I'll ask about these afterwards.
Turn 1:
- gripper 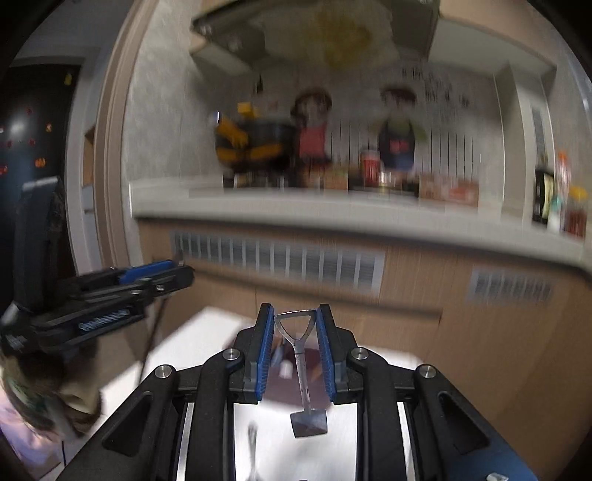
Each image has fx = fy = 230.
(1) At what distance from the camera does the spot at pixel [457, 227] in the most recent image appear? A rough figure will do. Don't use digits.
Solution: Thirty-two centimetres
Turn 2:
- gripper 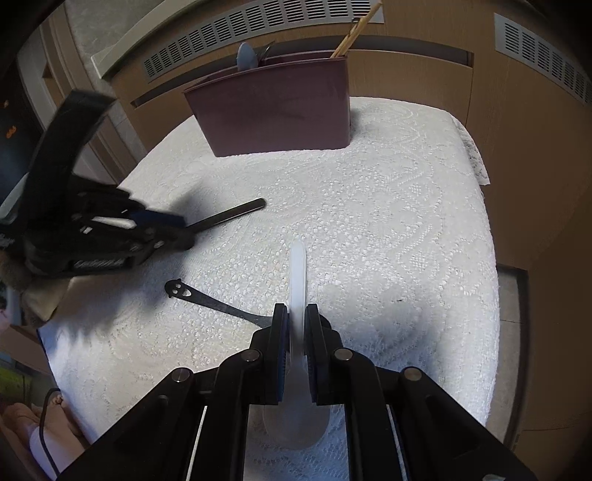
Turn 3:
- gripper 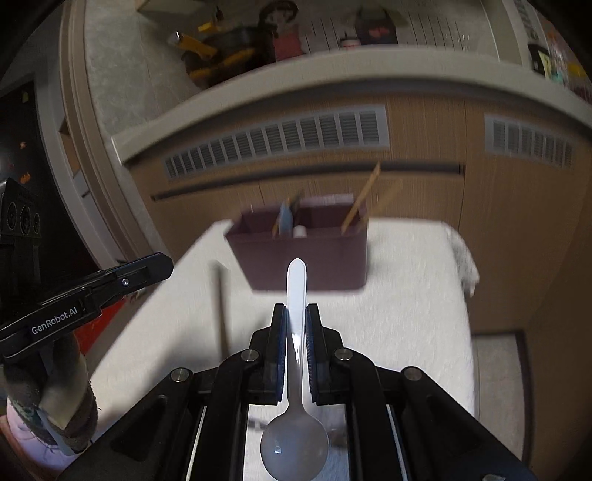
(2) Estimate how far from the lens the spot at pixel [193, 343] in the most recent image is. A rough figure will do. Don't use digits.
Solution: Twenty-eight centimetres
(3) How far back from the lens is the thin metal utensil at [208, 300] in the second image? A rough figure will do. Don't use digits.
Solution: Fifteen centimetres
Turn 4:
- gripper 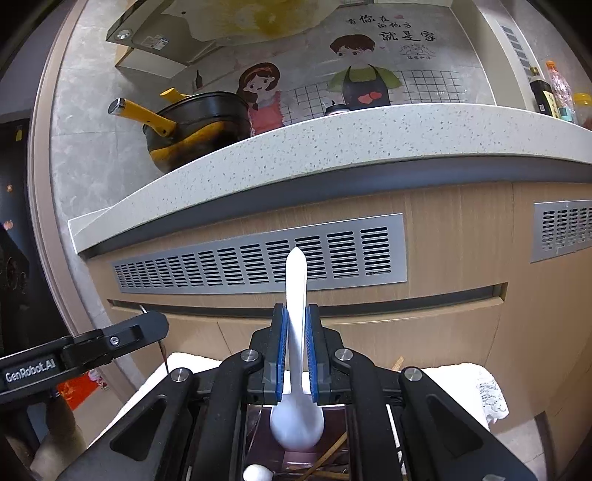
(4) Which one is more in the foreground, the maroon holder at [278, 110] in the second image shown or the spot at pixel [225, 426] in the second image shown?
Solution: The spot at pixel [225, 426] in the second image shown
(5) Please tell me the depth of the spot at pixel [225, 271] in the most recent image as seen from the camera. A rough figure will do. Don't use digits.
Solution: Thirty centimetres
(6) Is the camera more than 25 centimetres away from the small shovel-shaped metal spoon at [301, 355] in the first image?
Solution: No
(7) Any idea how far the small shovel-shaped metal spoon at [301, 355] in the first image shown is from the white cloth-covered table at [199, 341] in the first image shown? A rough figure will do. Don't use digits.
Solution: Forty-five centimetres
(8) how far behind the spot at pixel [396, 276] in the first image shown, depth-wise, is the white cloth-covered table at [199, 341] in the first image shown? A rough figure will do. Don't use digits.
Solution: Six centimetres
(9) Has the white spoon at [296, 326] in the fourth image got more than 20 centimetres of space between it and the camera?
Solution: No
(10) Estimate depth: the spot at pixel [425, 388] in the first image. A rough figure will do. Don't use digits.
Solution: Six centimetres
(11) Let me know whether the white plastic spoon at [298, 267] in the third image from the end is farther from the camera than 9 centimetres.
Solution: Yes
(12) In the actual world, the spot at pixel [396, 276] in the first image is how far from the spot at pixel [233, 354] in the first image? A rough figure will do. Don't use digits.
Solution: Forty centimetres
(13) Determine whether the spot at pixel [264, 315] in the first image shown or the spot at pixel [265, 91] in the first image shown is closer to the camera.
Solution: The spot at pixel [264, 315] in the first image shown
